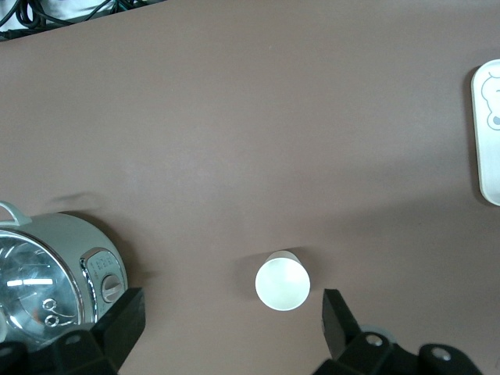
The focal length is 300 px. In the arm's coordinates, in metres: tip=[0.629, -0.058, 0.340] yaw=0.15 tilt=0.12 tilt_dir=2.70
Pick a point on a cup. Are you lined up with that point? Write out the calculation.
Cup: pixel (282, 279)
Where the gripper would land: (266, 223)
Offset right in the picture ~ 0.026 m
Offset up in the picture ~ -0.070 m
Picture right, in the arm's axes = (cos(yaw), sin(yaw)) = (cos(0.15), sin(0.15)) = (0.989, 0.149)
Picture up, in the arm's axes = (-sin(yaw), cos(yaw)) = (-0.149, 0.989)
Move = offset right * picture right + offset up * picture up = 0.026 * (0.989, 0.149) + (-0.070) * (-0.149, 0.989) = (0.036, -0.065) m
New position = tip + move = (0.629, -0.058) + (0.036, -0.065) = (0.665, -0.123) m
Distance to move = sqrt(0.036**2 + (-0.065)**2) = 0.074 m
Lined up (within 0.02 m)? 0.074 >= 0.02, so no
